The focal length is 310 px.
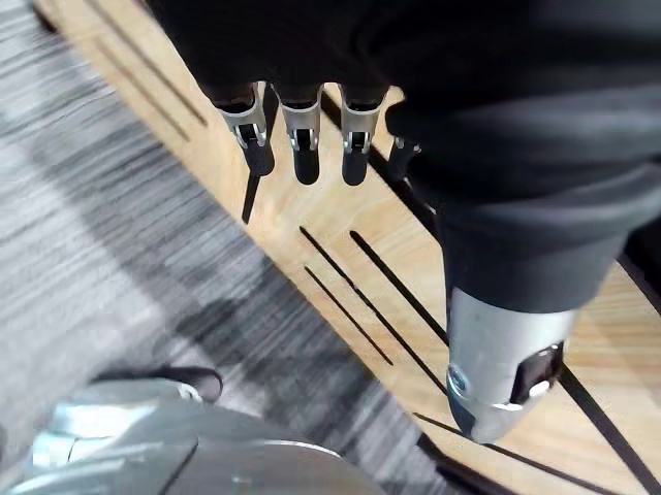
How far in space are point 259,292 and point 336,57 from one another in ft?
2.106

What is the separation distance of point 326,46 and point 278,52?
0.045ft

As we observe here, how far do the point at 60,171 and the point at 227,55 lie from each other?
0.747 meters

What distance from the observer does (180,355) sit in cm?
58.8

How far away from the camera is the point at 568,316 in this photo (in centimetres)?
7.2

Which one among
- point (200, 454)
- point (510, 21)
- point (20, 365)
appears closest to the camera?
point (510, 21)

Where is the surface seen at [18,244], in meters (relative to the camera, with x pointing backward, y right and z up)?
(-0.553, -0.572, 0.022)

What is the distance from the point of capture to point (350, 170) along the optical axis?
6.74 inches

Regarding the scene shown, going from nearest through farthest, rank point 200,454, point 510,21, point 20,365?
point 510,21 < point 200,454 < point 20,365

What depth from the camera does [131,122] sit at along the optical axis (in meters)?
0.672

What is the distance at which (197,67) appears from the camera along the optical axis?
0.279ft

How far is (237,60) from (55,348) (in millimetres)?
665

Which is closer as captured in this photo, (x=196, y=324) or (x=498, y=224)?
(x=498, y=224)

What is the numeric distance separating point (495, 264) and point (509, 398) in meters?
0.049

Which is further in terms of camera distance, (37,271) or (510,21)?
(37,271)

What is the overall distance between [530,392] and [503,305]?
1.37 inches

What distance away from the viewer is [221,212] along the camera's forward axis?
2.260 ft

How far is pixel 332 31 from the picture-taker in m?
0.061

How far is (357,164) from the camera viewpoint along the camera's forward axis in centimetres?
16.7

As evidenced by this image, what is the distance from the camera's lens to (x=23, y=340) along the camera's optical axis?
1.678ft

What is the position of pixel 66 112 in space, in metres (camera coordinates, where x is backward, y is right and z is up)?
(-0.635, -0.556, 0.295)

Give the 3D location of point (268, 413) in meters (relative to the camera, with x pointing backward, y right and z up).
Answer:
(-0.624, -0.142, -0.311)

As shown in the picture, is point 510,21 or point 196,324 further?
point 196,324
